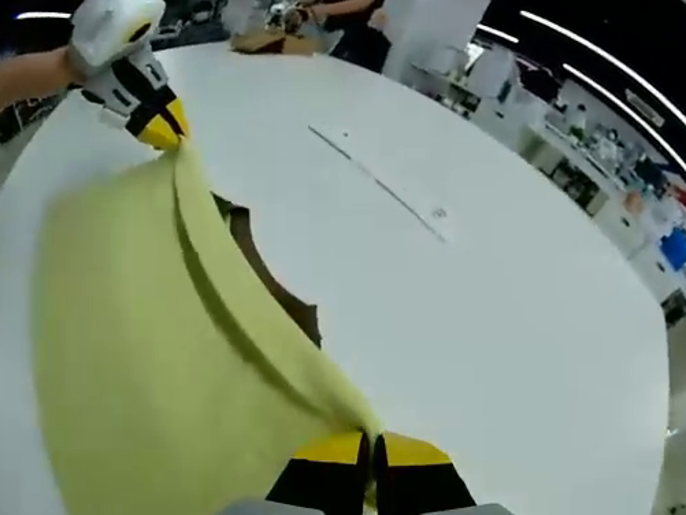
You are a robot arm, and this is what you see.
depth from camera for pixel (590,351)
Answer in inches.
Approximately 8.7 inches
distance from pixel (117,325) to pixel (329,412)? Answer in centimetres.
Approximately 13.9 centimetres
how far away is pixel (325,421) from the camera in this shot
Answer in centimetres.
Approximately 12.4 centimetres
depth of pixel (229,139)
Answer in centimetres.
Approximately 34.0 centimetres
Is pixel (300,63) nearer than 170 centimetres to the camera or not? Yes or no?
Yes
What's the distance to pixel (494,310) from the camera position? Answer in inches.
Approximately 9.0 inches
